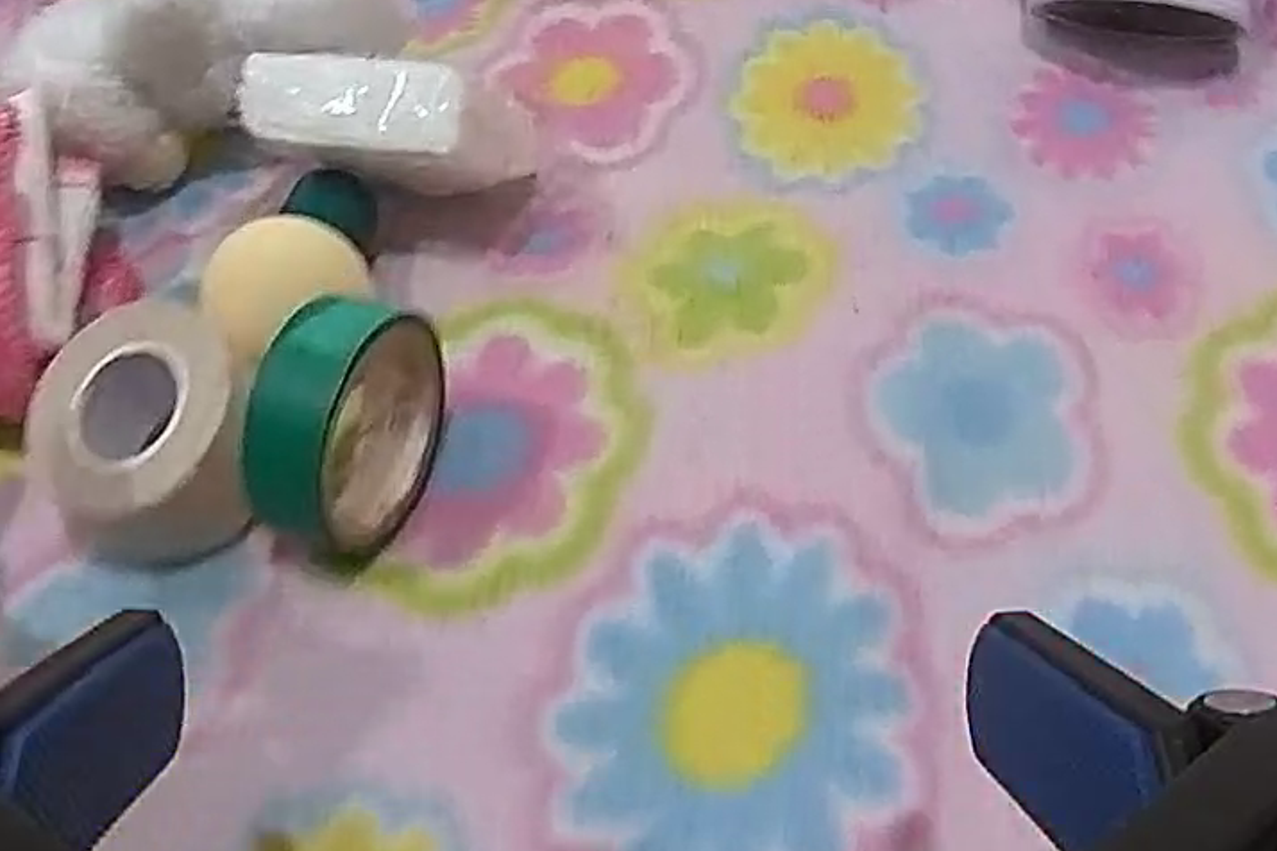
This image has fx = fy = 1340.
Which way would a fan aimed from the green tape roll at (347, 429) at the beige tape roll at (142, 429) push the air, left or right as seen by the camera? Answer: left
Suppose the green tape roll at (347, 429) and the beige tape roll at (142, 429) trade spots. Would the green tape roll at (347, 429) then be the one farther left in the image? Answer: yes
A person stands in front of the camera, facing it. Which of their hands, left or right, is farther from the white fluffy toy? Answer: left
